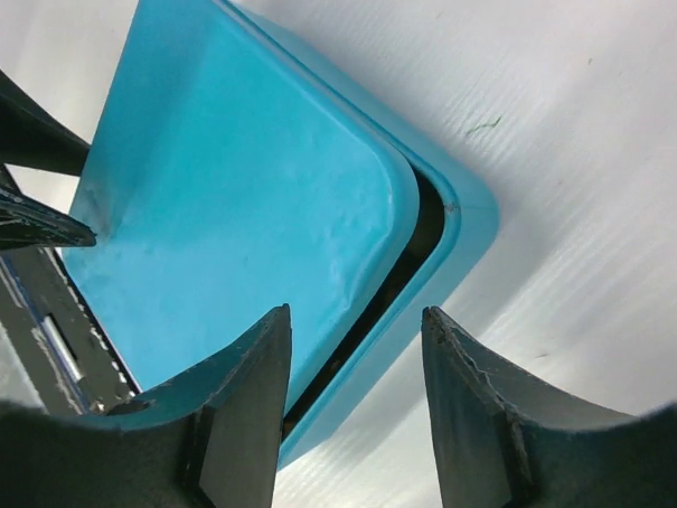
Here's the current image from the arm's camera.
Along the camera's depth axis, how much farther is the point at (84, 372) than the box lid @ (235, 193) (m)? -> The gap is 0.204 m.
Along the camera's depth axis, how much farther is the point at (84, 222) than the point at (395, 141) (m)? -> The gap is 0.097 m.
Straight-line distance, the point at (395, 141) to the box lid @ (235, 193) (m)? -> About 0.072 m apart.
